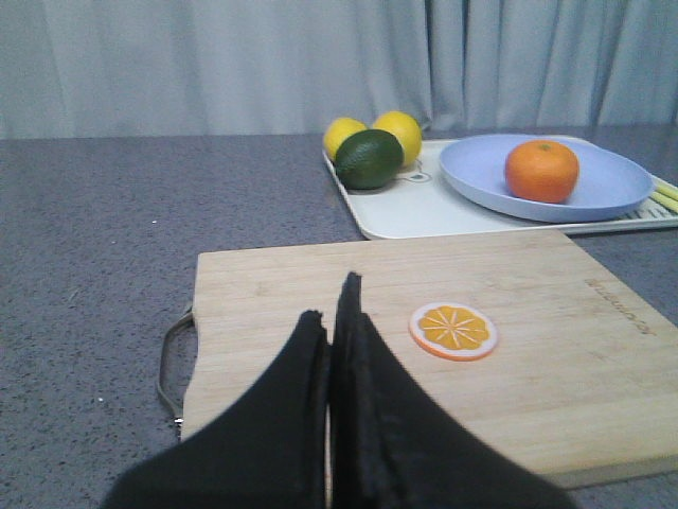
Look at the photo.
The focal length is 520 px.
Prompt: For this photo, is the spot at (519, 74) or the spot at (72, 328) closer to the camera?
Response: the spot at (72, 328)

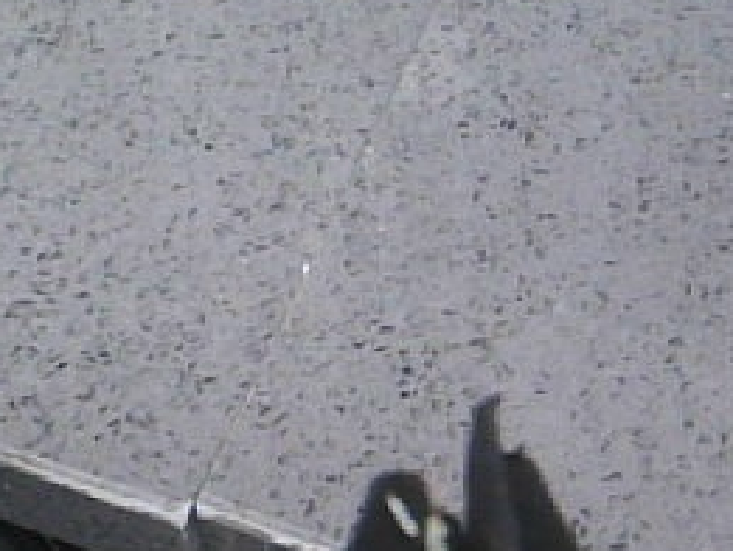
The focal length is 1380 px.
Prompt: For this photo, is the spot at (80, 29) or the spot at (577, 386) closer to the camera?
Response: the spot at (577, 386)

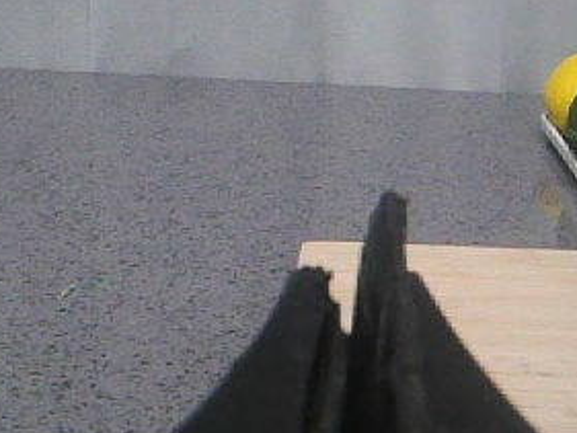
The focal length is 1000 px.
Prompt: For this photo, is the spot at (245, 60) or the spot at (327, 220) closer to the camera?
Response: the spot at (327, 220)

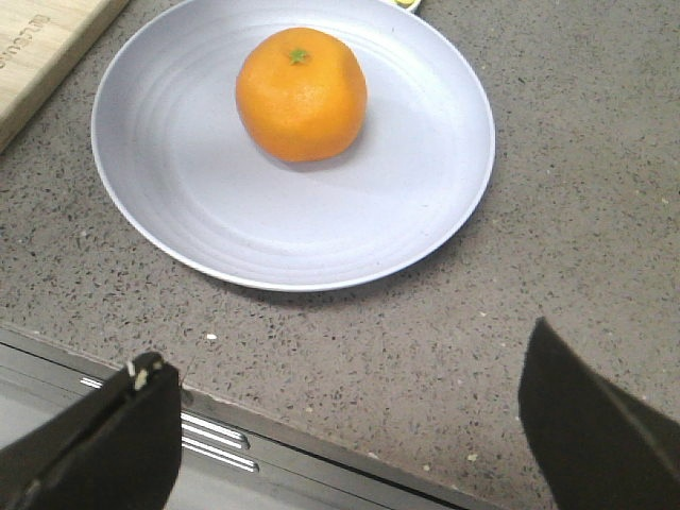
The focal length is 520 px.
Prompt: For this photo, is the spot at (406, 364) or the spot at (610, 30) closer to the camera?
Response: the spot at (406, 364)

